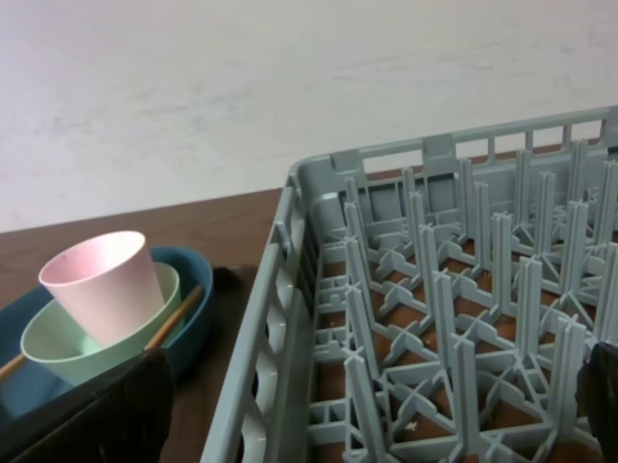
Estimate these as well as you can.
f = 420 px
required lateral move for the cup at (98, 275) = Left.
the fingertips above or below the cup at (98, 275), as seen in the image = Below.
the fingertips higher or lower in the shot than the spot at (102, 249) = Lower.
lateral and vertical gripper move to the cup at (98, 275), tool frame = Left by 8 inches / down by 3 inches.
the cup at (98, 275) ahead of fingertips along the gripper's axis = 7 inches.
